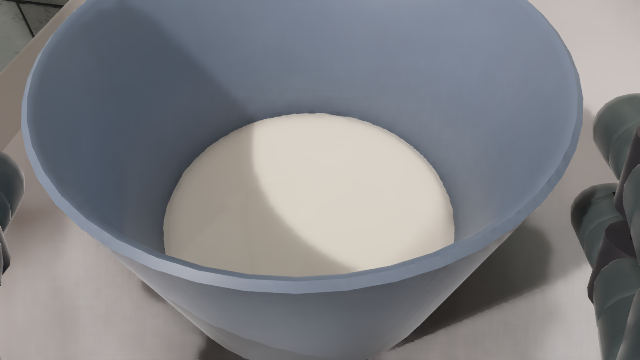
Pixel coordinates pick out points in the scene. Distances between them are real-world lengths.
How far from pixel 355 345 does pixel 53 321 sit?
0.090m

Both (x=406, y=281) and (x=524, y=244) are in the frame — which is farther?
(x=524, y=244)

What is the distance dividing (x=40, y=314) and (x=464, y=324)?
0.122m

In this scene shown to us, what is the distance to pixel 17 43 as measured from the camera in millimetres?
947

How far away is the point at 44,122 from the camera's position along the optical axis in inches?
4.37

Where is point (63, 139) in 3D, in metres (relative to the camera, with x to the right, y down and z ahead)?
(-0.056, -0.009, 0.117)

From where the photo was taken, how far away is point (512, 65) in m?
0.138

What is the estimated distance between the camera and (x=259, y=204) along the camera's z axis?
166 mm

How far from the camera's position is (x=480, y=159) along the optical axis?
0.496ft

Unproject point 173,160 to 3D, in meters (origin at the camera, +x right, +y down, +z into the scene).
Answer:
(-0.046, -0.006, 0.170)

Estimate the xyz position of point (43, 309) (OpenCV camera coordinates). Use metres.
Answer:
(-0.081, 0.038, 0.157)

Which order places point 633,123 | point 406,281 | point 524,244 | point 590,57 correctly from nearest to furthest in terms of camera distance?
point 406,281 < point 633,123 < point 524,244 < point 590,57

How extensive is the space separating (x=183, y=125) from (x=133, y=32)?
1.34 inches

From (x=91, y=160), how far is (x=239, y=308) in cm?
6.0

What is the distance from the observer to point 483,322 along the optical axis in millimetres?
154

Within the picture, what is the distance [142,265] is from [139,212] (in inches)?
2.50

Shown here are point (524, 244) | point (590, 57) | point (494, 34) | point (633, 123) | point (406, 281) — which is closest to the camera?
point (406, 281)

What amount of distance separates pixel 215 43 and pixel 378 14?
0.052m

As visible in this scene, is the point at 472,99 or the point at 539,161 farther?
the point at 472,99

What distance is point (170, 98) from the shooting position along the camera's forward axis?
0.164 meters

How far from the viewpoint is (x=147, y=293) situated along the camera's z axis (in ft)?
0.526

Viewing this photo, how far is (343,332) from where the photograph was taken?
108 millimetres

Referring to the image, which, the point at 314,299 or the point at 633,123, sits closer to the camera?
the point at 314,299
